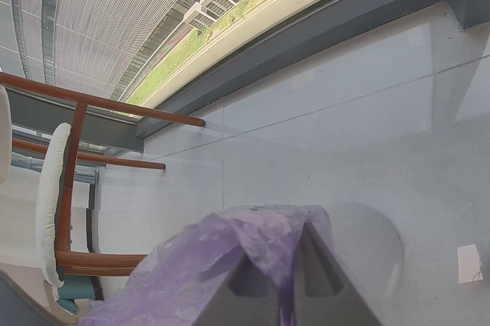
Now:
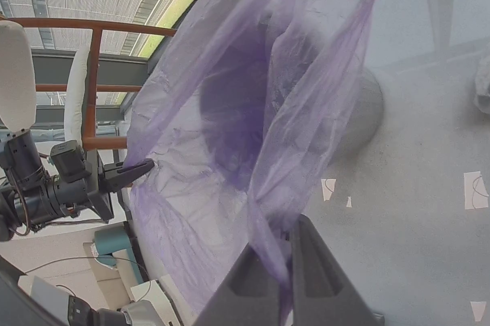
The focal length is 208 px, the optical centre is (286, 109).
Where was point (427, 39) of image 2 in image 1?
[459, 194]
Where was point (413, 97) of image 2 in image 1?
[436, 254]
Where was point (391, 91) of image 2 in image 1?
[413, 246]
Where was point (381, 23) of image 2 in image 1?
[410, 169]
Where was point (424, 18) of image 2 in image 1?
[459, 169]
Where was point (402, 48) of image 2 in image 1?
[431, 201]
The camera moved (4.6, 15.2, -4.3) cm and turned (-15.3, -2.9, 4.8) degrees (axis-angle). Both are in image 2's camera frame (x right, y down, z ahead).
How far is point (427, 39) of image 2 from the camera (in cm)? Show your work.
Match in image 1: (459, 194)
Lens distortion: too large to triangulate
Estimated depth ≈ 29.2 cm
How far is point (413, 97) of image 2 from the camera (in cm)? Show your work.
Match in image 1: (436, 254)
Lens distortion: too large to triangulate
Estimated depth ≈ 31.3 cm
